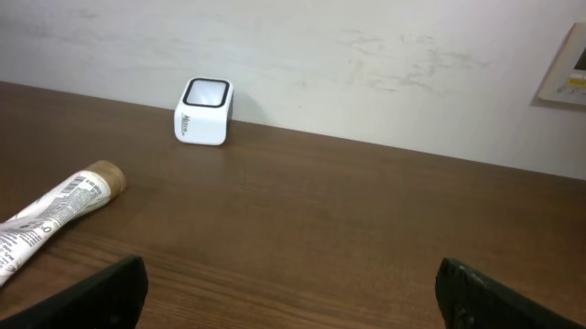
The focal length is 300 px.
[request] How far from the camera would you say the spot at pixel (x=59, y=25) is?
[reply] 617 millimetres.
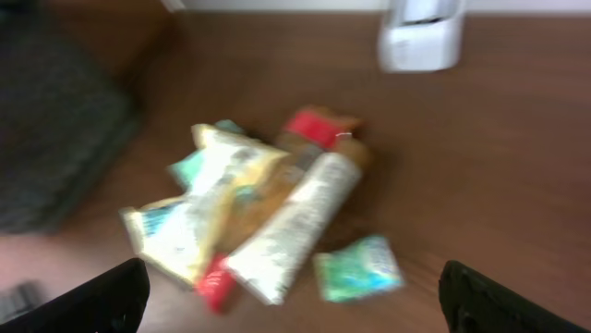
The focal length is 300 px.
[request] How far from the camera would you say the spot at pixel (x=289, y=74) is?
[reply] 567 millimetres.
